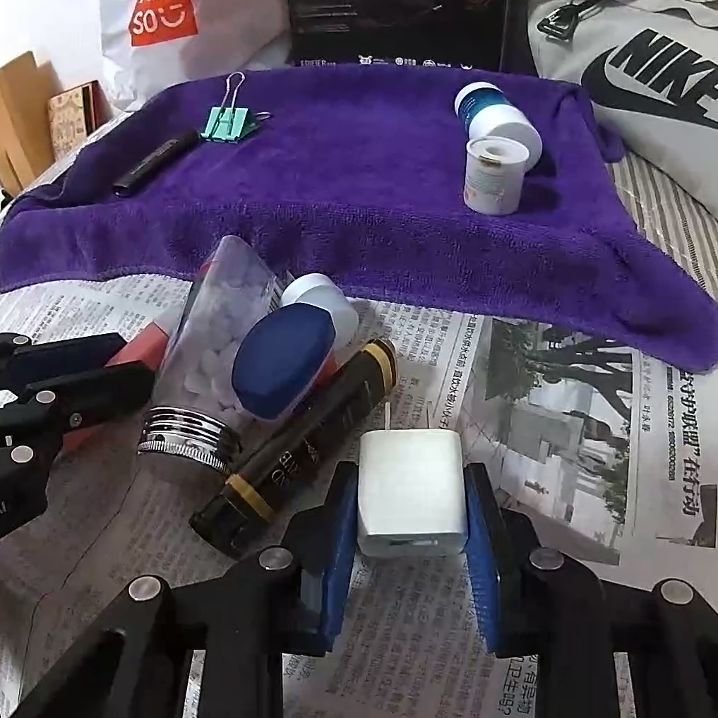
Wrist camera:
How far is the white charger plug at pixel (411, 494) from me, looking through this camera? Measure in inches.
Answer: 4.0
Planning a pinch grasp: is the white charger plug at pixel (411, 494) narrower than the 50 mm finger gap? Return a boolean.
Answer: true
